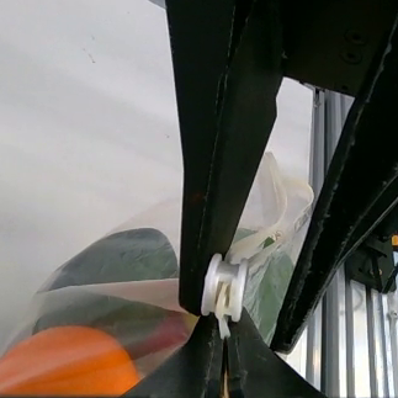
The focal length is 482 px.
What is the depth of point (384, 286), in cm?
56.4
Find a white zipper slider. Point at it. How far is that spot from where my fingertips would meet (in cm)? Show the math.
Where the fingertips would meet: pixel (229, 318), depth ~ 14.9 cm
White zipper slider: pixel (226, 286), depth ~ 12.4 cm
Ahead = object depth - fingertip depth = 12.4 - 14.9 = -2.5 cm
Right of the fingertips ~ -0.1 cm
Down from the fingertips ~ -1.1 cm
Straight-line distance = sqrt(ahead**2 + right**2 + down**2) = sqrt((-2.5)**2 + (-0.1)**2 + (-1.1)**2) = 2.7 cm
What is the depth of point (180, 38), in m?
0.098
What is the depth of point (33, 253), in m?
0.390
